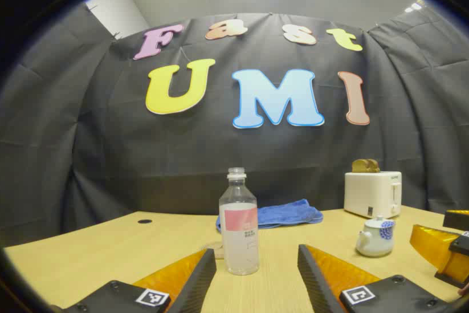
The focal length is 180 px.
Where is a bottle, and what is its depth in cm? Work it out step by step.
Location: (237, 202)
Edges: (220, 222), (257, 220)
Span in the image = √((257 - 220)² + (222 - 220)²) = 37 px
True span ≈ 6.1 cm
Depth = focal length × true span / span in the image = 180 × 6.1 / 37 = 29.7 cm
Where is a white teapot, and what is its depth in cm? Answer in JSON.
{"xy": [374, 246], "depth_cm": 25.8}
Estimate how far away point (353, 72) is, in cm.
70.7
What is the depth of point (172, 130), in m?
0.727
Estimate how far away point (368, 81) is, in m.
0.707
